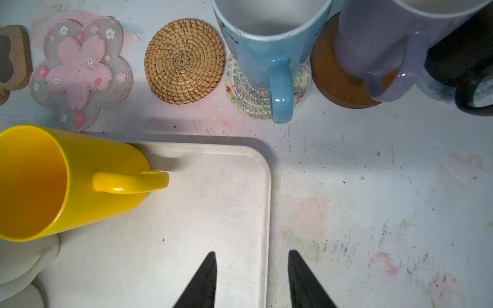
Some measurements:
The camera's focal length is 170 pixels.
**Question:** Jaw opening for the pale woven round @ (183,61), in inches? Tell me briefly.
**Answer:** Measured across, the pale woven round @ (183,61) comes to 4.3in.

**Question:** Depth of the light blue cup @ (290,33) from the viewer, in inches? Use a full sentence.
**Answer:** The range from the camera to the light blue cup @ (290,33) is 4.1in.

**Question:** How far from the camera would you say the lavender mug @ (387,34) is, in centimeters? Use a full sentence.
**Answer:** The distance between the lens and the lavender mug @ (387,34) is 13.0cm.

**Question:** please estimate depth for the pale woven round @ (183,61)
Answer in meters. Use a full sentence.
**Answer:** From the lens, the pale woven round @ (183,61) is about 0.227m away.

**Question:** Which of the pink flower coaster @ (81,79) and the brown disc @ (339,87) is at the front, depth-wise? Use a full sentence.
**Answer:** Of the pink flower coaster @ (81,79) and the brown disc @ (339,87), the one in front from the camera's view is the brown disc.

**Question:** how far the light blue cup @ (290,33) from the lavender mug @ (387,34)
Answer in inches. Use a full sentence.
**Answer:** The distance from the light blue cup @ (290,33) to the lavender mug @ (387,34) is 3.3in.

